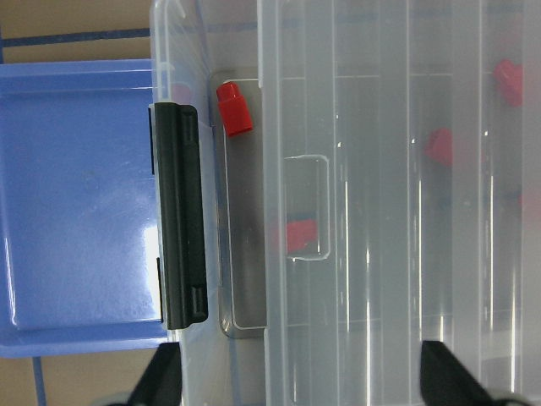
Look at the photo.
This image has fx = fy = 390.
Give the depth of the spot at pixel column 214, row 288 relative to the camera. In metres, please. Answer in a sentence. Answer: It's 0.473m away.
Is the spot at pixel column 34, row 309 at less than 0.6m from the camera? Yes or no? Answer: Yes.
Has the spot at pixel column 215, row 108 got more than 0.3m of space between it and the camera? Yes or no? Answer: Yes.
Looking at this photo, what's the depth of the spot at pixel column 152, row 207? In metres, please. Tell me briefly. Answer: Somewhere near 0.476m.
